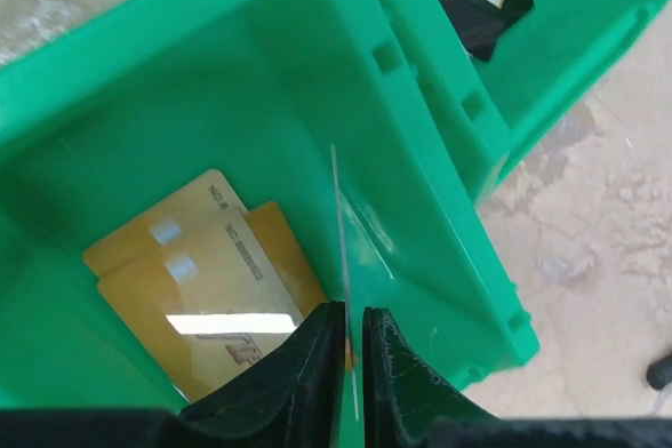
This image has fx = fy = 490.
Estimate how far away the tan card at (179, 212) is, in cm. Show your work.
Physical size ~ 5.3 cm
Endpoints: (84, 256), (232, 189)
Size in pixels = sqrt((232 - 84)**2 + (256 - 189)**2) = 162 px
Depth = focal length * physical size / size in pixels = 490 * 5.3 / 162 = 16.0 cm
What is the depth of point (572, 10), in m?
0.206
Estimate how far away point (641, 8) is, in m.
0.192
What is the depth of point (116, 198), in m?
0.163
